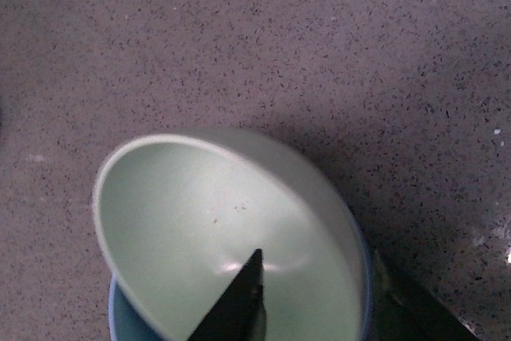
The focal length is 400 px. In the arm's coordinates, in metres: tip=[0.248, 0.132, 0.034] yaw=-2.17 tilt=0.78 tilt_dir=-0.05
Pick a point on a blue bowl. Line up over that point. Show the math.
Blue bowl: at (129, 336)
Spot straight below the gripper: (399, 237)
Gap right in the image ≈ -0.116 m
Gap up in the image ≈ -0.049 m
Image right, in the arm's axes = (cos(yaw), sin(yaw)) = (cos(-2.17), sin(-2.17)) = (-0.564, -0.826)
Image up, in the arm's axes = (-sin(yaw), cos(yaw)) = (0.826, -0.564)
Move = gap right × image right + gap up × image up = -0.116 × (-0.564, -0.826) + (-0.049) × (0.826, -0.564) = (0.025, 0.123) m
Target = tip + move = (0.248, 0.132) + (0.025, 0.123) = (0.273, 0.255) m
Distance to move = √(0.025² + 0.123²) = 0.126 m
Lined up already (within 0.02 m)? 0.126 ≥ 0.02, so no
